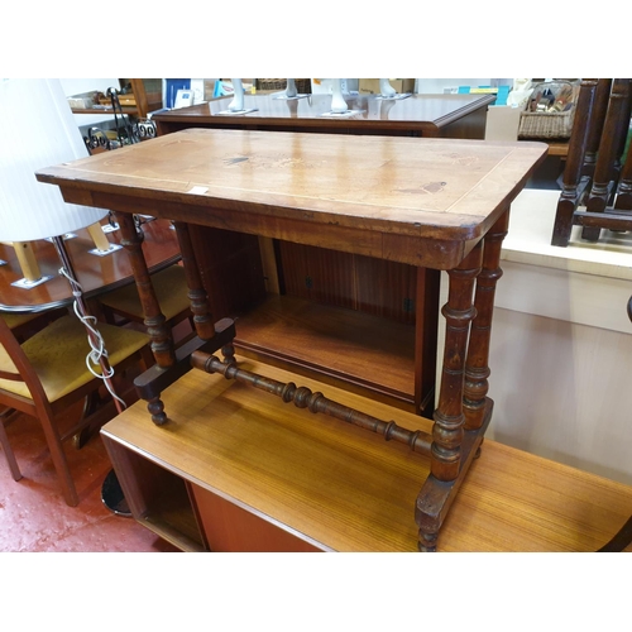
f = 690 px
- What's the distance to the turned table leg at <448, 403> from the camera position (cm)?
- About 122.8 cm.
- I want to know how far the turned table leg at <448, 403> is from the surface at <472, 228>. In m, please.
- About 0.355 m.
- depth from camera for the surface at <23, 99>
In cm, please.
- About 146.8 cm.
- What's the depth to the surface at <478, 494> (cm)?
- About 140.7 cm.
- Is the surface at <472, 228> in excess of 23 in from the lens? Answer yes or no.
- Yes.
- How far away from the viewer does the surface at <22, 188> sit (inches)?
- About 60.3 in.
